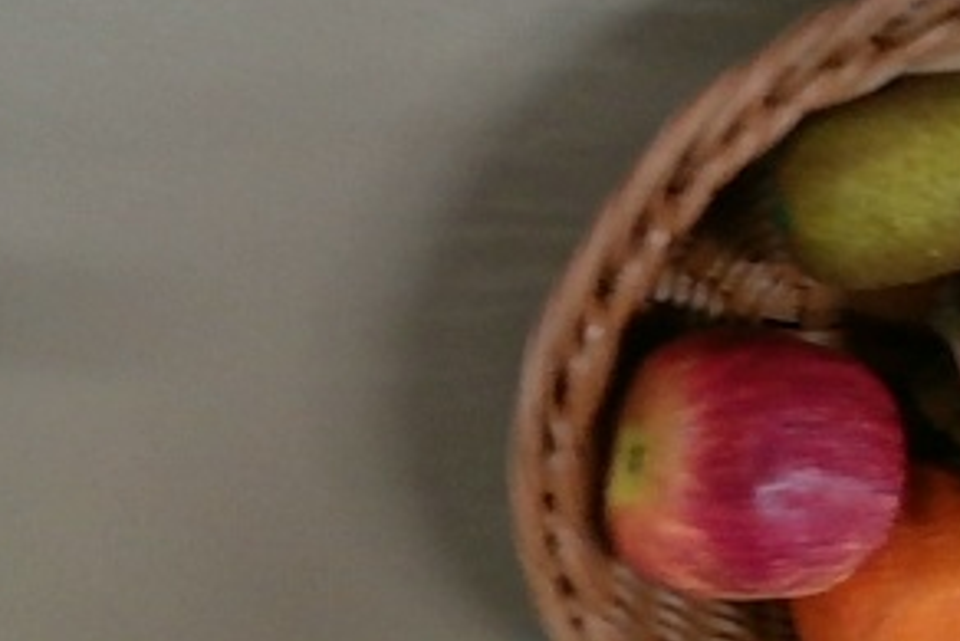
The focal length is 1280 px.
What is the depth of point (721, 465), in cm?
29.9
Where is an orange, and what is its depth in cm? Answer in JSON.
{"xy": [955, 632], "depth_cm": 32.0}
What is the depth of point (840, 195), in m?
0.295
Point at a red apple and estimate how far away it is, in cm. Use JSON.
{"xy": [757, 474], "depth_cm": 29.8}
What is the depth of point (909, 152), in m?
0.290
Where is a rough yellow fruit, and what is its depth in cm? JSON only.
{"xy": [909, 182], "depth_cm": 29.0}
